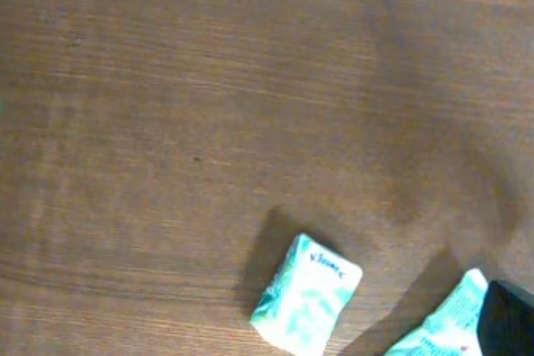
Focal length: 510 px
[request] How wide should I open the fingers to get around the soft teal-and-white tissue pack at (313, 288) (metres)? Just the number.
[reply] 0.050
